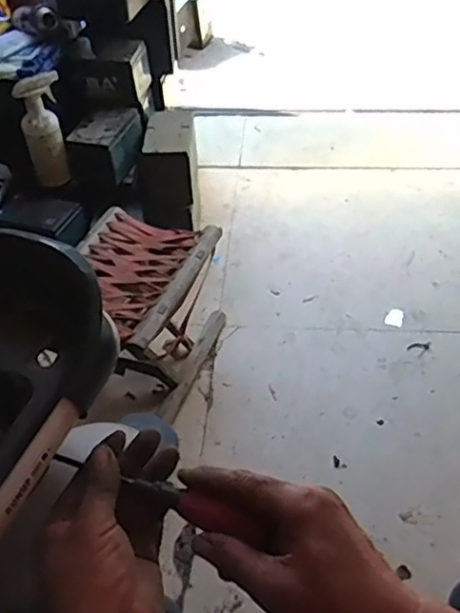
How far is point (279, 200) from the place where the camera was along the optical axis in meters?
1.506

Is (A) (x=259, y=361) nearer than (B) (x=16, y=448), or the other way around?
(B) (x=16, y=448)

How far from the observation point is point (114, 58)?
122.5cm

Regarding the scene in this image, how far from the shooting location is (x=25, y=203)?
1.238 meters

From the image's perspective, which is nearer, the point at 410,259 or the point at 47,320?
the point at 47,320

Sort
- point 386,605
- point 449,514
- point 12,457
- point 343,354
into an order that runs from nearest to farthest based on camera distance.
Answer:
point 386,605, point 12,457, point 449,514, point 343,354

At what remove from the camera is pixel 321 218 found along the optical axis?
56.65 inches

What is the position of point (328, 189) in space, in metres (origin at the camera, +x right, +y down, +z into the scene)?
(0.241, -0.287, 1.509)

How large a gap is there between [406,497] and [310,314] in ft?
1.360

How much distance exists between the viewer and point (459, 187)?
4.848ft

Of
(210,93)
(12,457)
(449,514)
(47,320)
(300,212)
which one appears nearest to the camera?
(12,457)

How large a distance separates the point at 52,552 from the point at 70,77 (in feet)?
3.541

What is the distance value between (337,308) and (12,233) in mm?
856

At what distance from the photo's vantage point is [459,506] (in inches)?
36.98

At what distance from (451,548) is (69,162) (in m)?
0.970

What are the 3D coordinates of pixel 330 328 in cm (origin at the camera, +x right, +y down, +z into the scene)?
(19.7, 4.4, 120.9)

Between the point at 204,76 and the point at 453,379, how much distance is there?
4.596 feet

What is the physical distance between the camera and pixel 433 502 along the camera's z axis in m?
0.947

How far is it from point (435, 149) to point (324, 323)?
630 millimetres

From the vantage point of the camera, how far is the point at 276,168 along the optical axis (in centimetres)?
160.4

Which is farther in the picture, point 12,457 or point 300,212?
point 300,212

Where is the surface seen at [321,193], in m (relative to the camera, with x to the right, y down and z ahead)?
(0.223, -0.275, 1.497)

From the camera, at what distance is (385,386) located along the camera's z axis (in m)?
1.111
